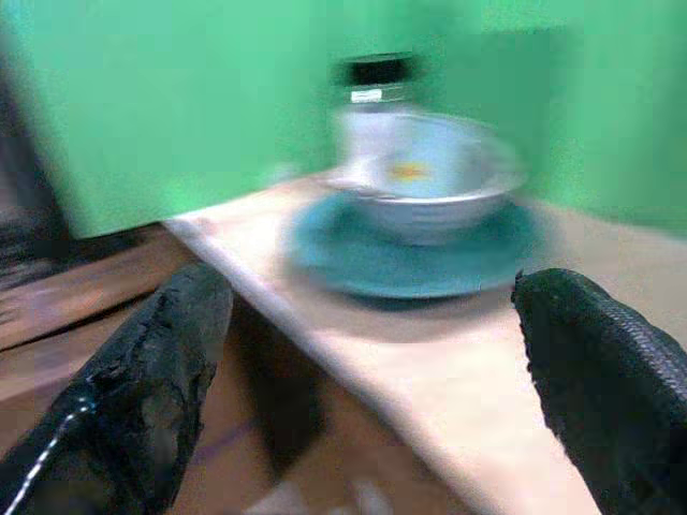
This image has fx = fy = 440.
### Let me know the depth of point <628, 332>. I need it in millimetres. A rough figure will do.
68 millimetres.

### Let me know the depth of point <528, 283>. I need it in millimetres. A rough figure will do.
96 millimetres.

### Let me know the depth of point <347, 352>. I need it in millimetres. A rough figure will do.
287 millimetres.

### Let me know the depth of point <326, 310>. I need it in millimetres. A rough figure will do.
330 millimetres.

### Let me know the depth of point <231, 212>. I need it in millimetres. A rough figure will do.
539 millimetres.

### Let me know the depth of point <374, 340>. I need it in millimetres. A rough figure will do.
293 millimetres.

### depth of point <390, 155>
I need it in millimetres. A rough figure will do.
458 millimetres.

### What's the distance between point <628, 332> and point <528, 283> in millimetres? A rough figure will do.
28 millimetres.

